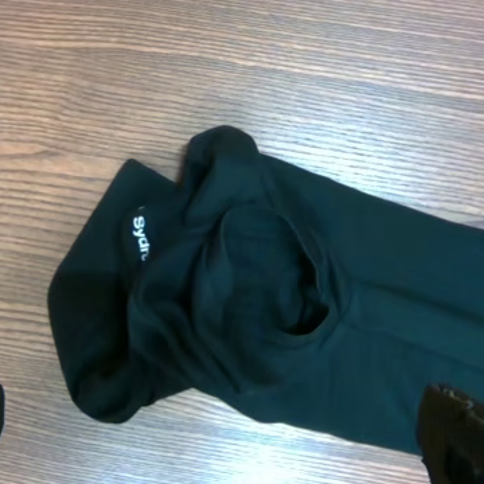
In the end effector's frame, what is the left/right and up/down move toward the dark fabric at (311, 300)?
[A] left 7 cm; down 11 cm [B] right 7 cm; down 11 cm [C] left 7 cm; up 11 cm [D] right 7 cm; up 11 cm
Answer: B
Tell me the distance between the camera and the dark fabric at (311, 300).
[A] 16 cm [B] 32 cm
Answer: B
